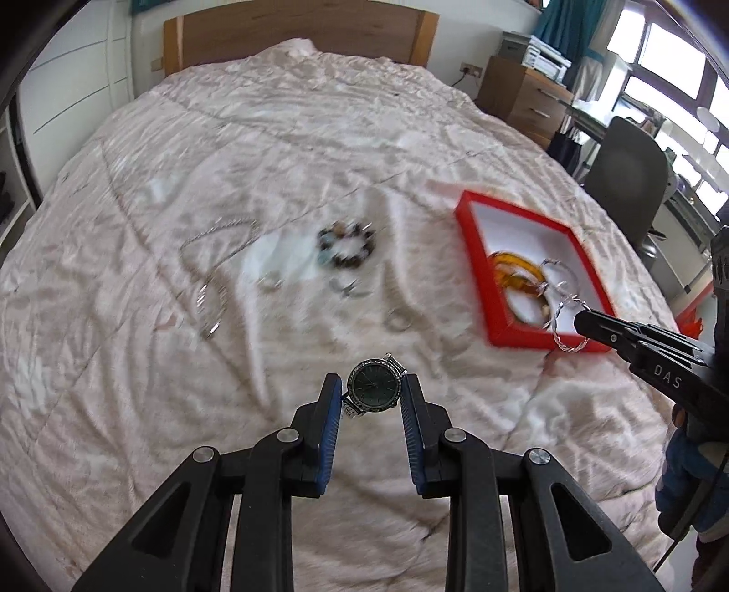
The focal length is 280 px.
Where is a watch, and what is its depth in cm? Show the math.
Pixel: (376, 381)
Endpoints: (365, 360), (381, 410)
Size in pixels = √((381 − 365)² + (410 − 360)²) = 52 px
Real size ≈ 2.3 cm
Depth = focal length × real size ÷ size in pixels = 280 × 2.3 ÷ 52 = 12.4 cm
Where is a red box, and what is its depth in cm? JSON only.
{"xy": [515, 229], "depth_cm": 35.7}
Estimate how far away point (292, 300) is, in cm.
22.7
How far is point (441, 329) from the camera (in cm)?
23.3
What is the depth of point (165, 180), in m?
0.306
